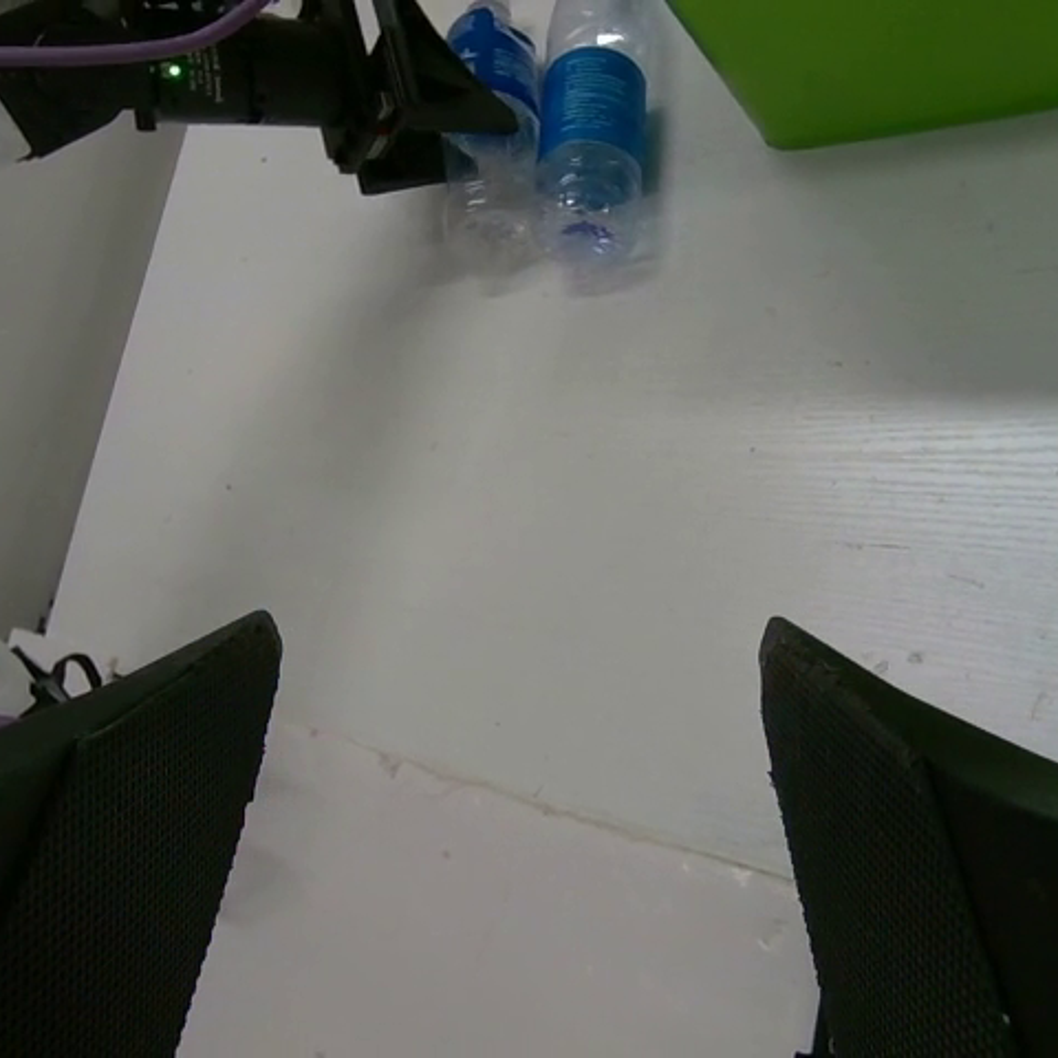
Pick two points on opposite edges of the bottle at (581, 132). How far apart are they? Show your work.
Actual size ≈ 6.2 cm
Opposite edges: (542, 130), (647, 138)
Size in the image = √((647 − 542)² + (138 − 130)²) = 105 px
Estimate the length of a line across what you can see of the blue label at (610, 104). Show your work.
Actual size ≈ 5.9 cm
Opposite edges: (545, 100), (646, 107)
Size in the image = √((646 − 545)² + (107 − 100)²) = 101 px
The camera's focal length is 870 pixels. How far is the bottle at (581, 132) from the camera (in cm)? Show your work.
Distance = focal length × actual size ÷ size in the image = 870 × 6.2 ÷ 105 = 51.4 cm
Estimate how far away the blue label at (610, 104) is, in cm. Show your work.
Distance = focal length × actual size ÷ size in the image = 870 × 5.9 ÷ 101 = 50.8 cm
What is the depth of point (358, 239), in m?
0.676
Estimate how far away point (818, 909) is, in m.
0.116
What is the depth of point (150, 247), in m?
0.941
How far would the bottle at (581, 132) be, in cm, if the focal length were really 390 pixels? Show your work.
Distance = focal length × actual size ÷ size in the image = 390 × 6.2 ÷ 105 = 23.0 cm
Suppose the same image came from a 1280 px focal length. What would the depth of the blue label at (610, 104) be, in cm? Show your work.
Distance = focal length × actual size ÷ size in the image = 1280 × 5.9 ÷ 101 = 74.8 cm
